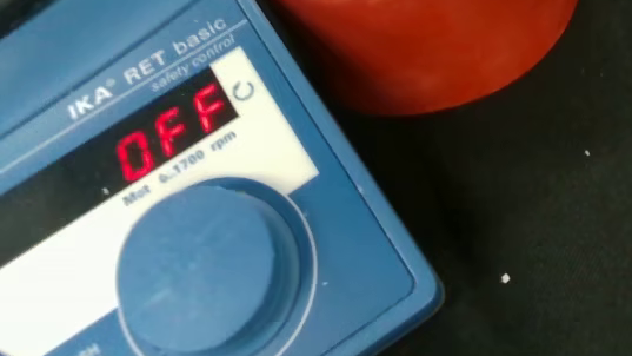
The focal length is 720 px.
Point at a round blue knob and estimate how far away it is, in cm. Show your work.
Pixel: (207, 268)
Endpoints: (116, 284), (295, 251)
Span in pixels = sqrt((295 - 116)^2 + (284 - 251)^2) = 182 px
Actual span ≈ 3.4 cm
Distance = focal length * actual span / span in pixels = 720 * 3.4 / 182 = 13.5 cm
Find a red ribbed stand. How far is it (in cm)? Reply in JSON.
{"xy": [432, 40], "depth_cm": 18.8}
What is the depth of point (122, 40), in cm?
17.8
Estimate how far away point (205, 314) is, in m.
0.131
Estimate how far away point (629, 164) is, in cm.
17.6
